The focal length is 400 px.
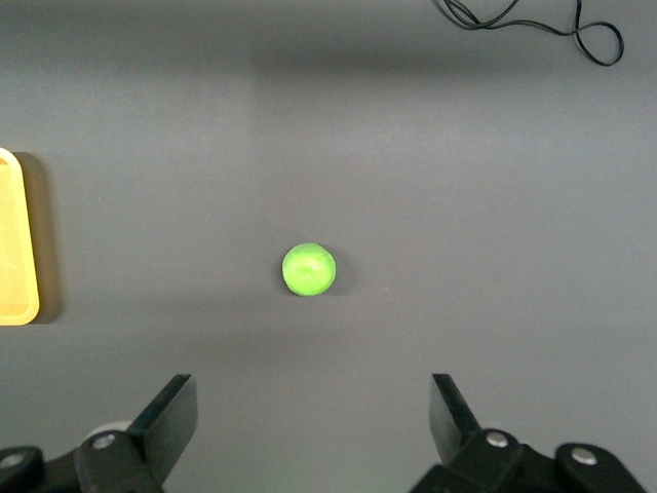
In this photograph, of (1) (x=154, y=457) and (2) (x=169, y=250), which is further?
(2) (x=169, y=250)

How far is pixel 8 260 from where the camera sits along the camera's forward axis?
0.578 meters

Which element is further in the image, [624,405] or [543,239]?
[624,405]

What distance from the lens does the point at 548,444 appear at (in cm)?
63.9

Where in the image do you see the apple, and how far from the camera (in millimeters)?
[310,270], 529 millimeters

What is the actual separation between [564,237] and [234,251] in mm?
492

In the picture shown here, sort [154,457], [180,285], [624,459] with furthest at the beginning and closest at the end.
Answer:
[624,459], [180,285], [154,457]

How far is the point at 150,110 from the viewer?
561 mm

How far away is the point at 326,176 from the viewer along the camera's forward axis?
57.5cm

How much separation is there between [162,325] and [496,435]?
59.0cm

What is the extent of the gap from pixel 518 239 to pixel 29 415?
811 mm

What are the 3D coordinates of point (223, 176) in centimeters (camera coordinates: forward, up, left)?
(57.5, 10.4, 15.6)

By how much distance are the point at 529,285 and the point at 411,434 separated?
0.301 m

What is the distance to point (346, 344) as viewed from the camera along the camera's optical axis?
613 mm

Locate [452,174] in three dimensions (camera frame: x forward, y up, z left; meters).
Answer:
(0.575, 0.107, -0.175)

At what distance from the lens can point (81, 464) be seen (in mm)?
99

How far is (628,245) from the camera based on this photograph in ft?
1.937

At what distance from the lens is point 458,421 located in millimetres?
115
